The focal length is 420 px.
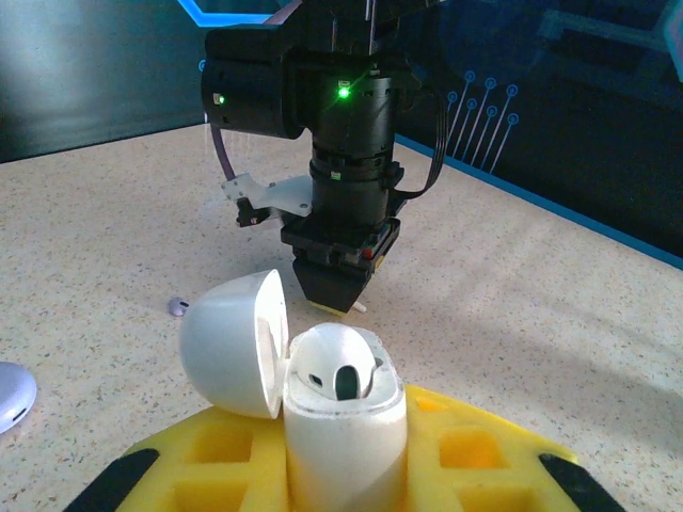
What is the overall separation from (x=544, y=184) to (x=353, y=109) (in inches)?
20.56

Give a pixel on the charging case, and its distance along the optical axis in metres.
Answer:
[344,428], 0.059 metres

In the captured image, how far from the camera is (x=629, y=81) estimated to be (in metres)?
0.55

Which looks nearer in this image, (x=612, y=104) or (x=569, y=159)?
(x=612, y=104)

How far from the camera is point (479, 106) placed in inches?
26.88

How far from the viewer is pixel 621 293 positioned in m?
0.47

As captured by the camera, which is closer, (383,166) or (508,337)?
(383,166)

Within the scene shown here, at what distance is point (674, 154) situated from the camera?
21.52 inches

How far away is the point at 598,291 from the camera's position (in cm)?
46.7

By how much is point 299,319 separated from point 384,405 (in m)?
0.30

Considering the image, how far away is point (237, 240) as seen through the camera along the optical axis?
43.3 centimetres

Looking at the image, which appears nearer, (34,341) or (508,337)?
(34,341)

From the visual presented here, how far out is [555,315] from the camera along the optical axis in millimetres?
421

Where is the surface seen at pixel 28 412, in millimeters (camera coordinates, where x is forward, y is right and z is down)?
(256, -195, 98)

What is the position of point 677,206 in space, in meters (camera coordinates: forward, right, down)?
(0.565, 0.462, -0.067)

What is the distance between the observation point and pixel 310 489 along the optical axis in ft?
0.20

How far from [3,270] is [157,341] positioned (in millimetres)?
156
